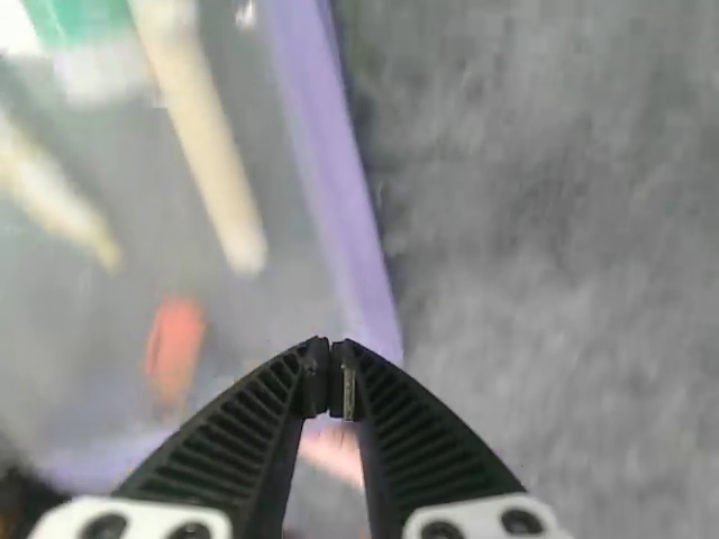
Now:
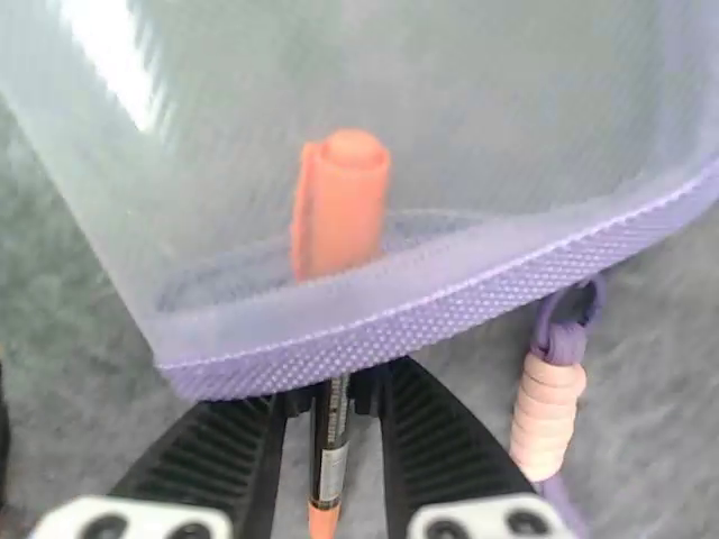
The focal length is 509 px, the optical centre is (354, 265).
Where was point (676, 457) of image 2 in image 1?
[517, 368]
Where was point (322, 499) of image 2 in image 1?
hidden
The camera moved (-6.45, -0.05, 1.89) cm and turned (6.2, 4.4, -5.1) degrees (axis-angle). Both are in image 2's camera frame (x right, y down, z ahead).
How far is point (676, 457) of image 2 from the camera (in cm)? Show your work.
In image 1: (517, 368)
Lens distortion: small
Without the rotation = (517, 368) rotated by (-6.2, -4.4, 5.1) degrees = (467, 437)
Disparity in x = 467 − 676 = -209 px
Pixels from centre = 467 − 354 = 113 px
Depth = (focal length × move right − pixels from centre × move ahead) / disparity = (509 × (-6.45) − 113 × 1.89) / (-209) = (-3283.05 − 213.57) / (-209) = -3496.62 / (-209) = 16.7 cm
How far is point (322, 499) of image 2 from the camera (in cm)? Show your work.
In image 1: hidden, so can't triangulate
Depth by eye ≈ 14.5 cm
